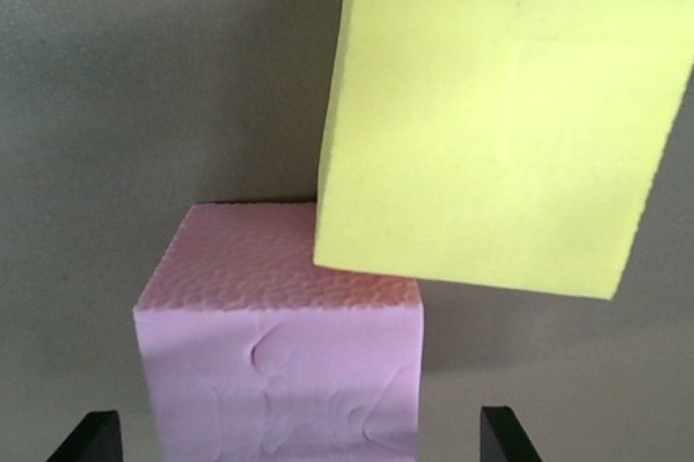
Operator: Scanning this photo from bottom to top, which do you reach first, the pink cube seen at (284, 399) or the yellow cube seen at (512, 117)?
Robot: the pink cube
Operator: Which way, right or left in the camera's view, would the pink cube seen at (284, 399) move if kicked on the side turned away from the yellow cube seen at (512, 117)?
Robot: right
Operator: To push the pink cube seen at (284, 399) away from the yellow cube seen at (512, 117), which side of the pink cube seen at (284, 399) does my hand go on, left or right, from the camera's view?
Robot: right
